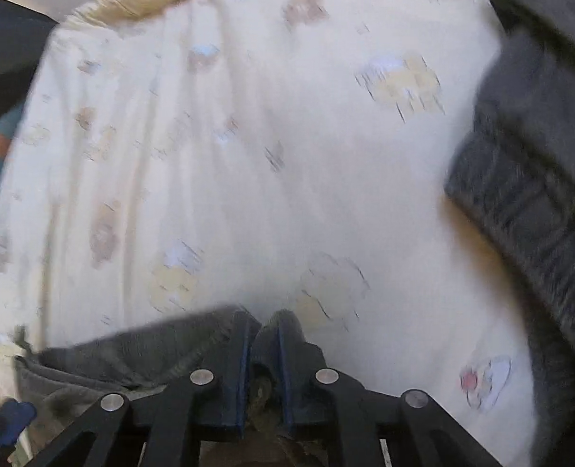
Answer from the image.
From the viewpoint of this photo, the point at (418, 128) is 16 cm away.
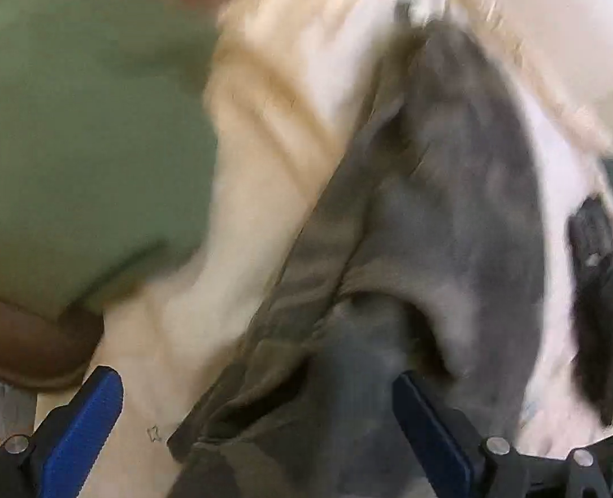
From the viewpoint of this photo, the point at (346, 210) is 18 cm away.
